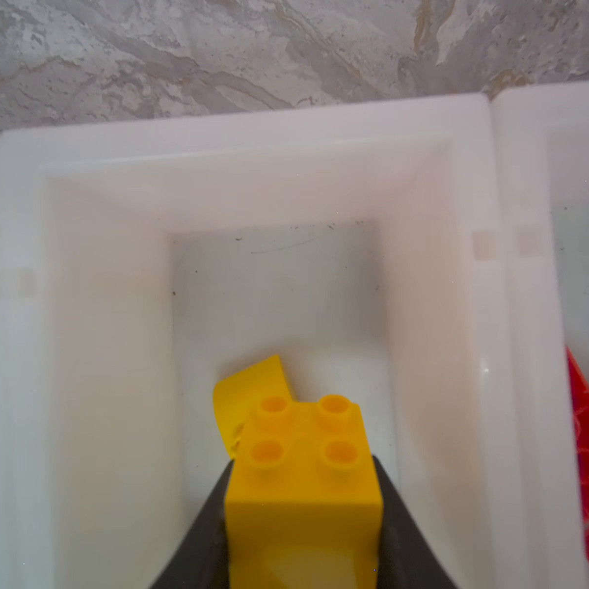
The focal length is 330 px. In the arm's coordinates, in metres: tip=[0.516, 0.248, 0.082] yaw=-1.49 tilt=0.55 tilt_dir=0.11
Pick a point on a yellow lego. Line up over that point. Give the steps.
Yellow lego: at (303, 485)
Going straight down, the gripper lands at: (299, 475)
Offset right in the picture ≈ 0.001 m
Offset up in the picture ≈ 0.010 m, after correcting for the viewing angle (in raw pixels, the point is below the landing spot)
Picture right, in the arm's axes = (cos(yaw), sin(yaw)) = (cos(-1.49), sin(-1.49)) = (0.081, -0.997)
Picture up, in the arm's axes = (-sin(yaw), cos(yaw)) = (0.997, 0.081)
Move = offset right × picture right + offset up × picture up = 0.001 × (0.081, -0.997) + 0.010 × (0.997, 0.081) = (0.010, 0.000) m
New position = tip + move = (0.516, 0.248) + (0.010, 0.000) = (0.526, 0.248) m
Length of the move = √(0.010² + 0.000²) = 0.010 m
Lined up already (within 0.02 m)? 0.010 < 0.02, so yes
